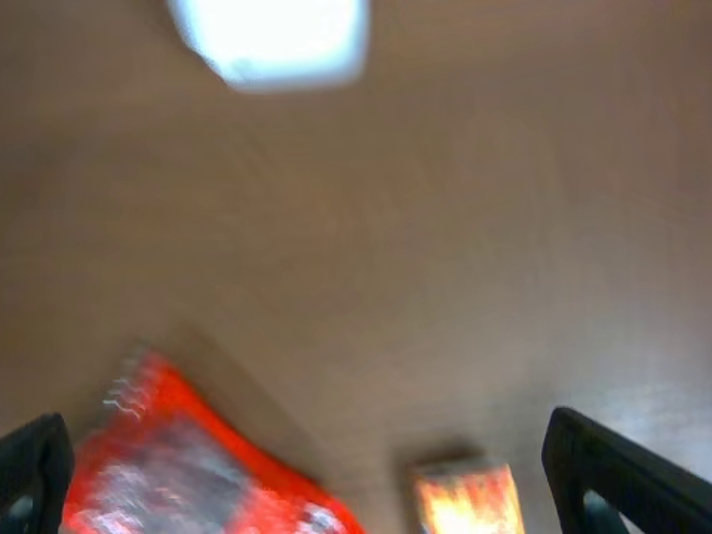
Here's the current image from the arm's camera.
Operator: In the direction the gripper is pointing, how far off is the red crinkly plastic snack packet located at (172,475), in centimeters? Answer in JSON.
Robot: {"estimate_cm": 12.1}
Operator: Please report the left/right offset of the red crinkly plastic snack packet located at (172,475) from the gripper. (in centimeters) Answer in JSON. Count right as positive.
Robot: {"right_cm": -7.8}
